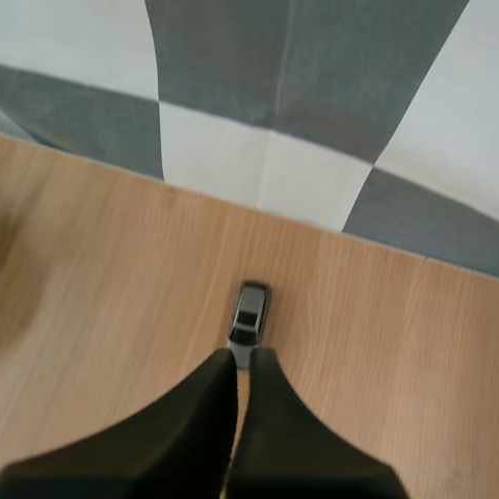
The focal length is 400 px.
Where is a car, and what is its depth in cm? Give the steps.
Pixel: (251, 309)
Opposite edges: (232, 321), (263, 328)
Apparent span = √((263 - 232)² + (328 - 321)²) = 32 px
Actual span ≈ 2.4 cm
Distance = focal length × actual span / apparent span = 400 × 2.4 / 32 = 30.0 cm
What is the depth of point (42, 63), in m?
0.265
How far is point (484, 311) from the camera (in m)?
0.347
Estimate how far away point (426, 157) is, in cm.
25.2
